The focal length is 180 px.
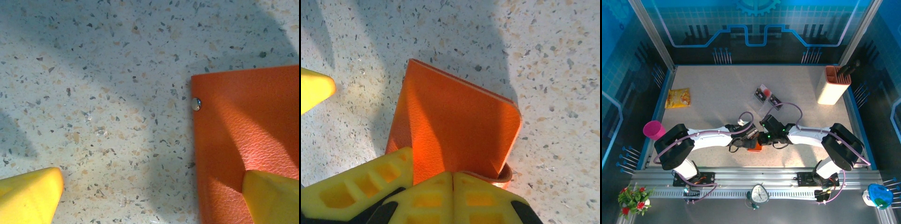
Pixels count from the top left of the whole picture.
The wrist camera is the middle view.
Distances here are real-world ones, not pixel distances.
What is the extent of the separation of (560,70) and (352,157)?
172mm

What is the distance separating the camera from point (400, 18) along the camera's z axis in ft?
0.39

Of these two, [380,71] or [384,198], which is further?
[380,71]

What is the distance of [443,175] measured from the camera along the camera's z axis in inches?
3.33

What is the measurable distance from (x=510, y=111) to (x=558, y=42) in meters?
0.04

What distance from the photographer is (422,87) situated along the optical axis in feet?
0.33

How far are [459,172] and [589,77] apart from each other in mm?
71

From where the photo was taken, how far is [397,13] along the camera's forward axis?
0.12 meters

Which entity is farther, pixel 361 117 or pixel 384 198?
pixel 361 117

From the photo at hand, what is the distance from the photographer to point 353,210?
62 mm

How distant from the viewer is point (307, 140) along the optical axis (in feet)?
0.66

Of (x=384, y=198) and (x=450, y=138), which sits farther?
(x=450, y=138)

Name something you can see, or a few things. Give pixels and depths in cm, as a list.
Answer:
- card holder (450, 126): 9.6 cm

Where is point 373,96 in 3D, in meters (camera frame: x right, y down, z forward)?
(-0.060, -0.014, 0.141)

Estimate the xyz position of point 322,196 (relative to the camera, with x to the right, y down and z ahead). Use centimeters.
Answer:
(-4.4, 2.8, 6.2)

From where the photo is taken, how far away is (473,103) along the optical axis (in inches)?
3.48

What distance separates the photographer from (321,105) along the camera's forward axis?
17.8 cm

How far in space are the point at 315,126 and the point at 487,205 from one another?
0.651ft
